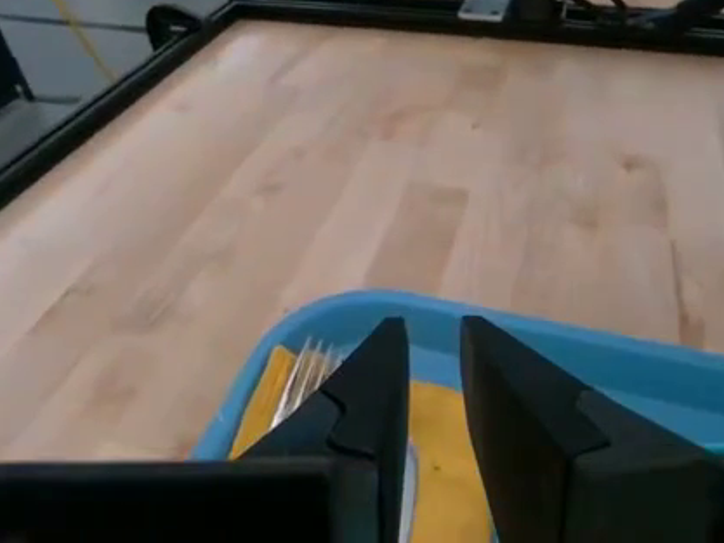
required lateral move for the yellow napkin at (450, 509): right
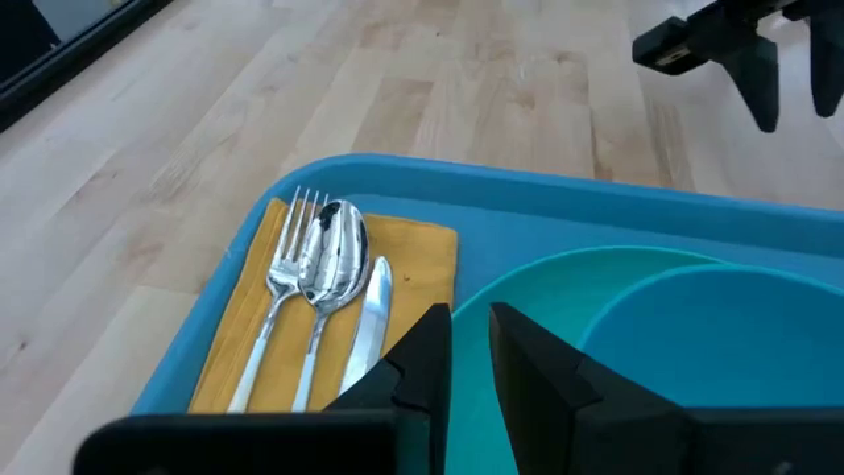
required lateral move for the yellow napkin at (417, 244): left
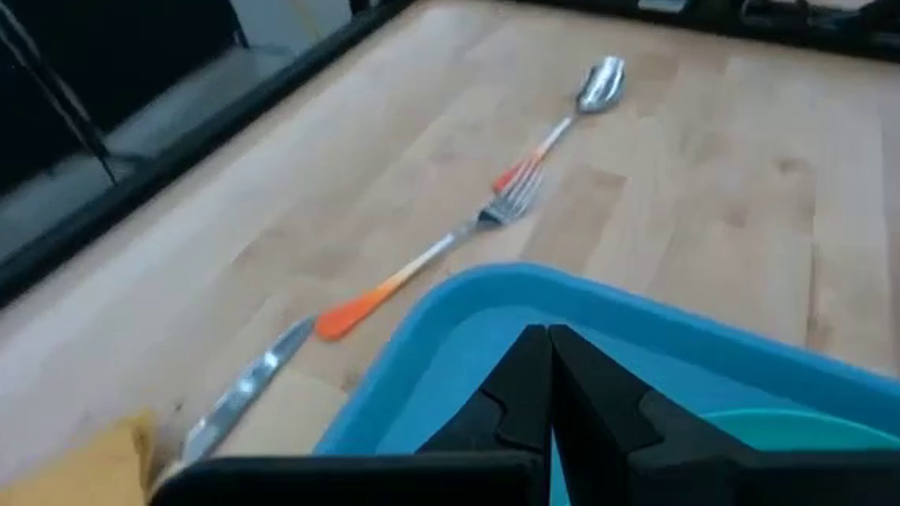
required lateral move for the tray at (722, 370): right
